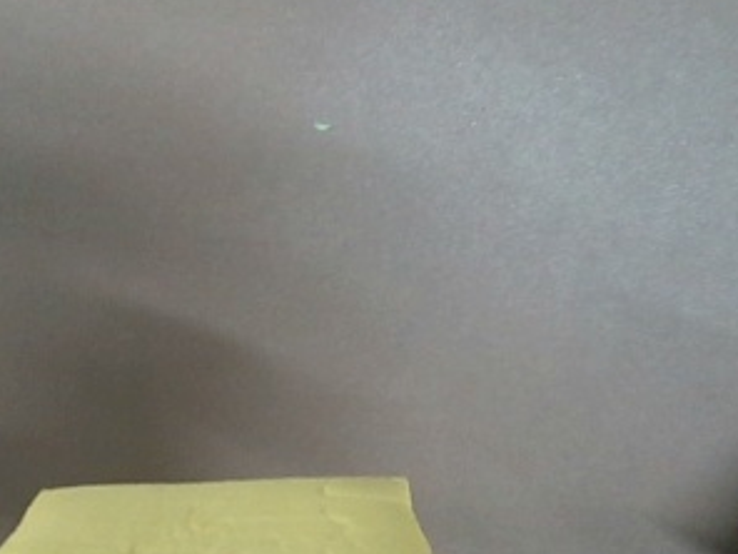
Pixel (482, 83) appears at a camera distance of 10.3 inches.
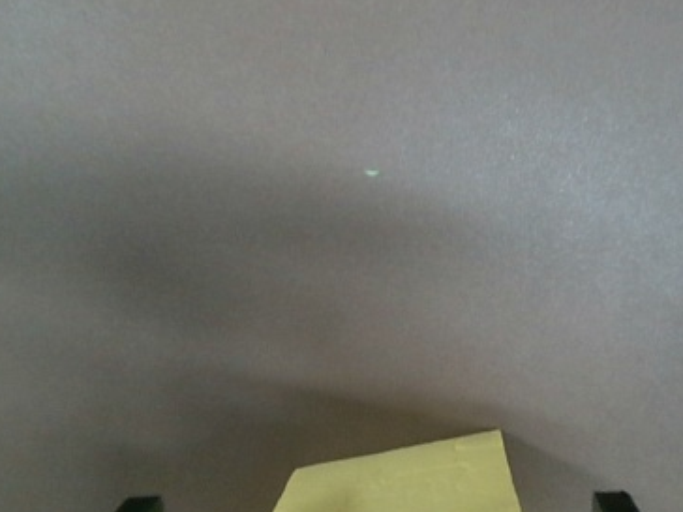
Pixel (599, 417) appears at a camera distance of 8.1 inches.
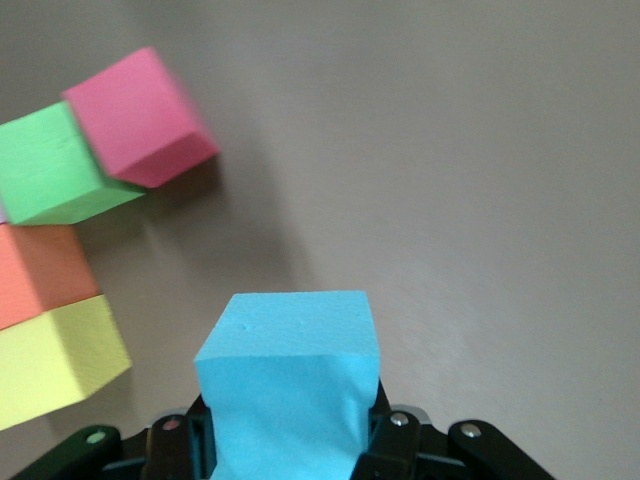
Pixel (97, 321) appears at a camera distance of 10.7 inches.
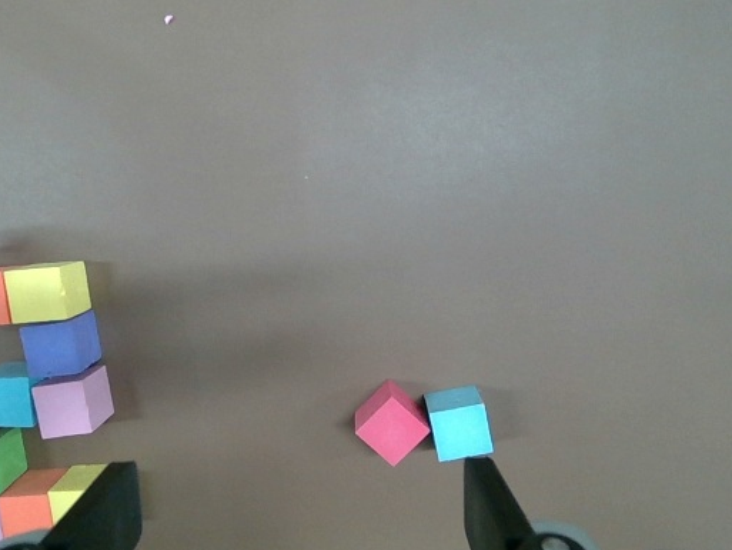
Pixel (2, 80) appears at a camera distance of 23.7 inches.
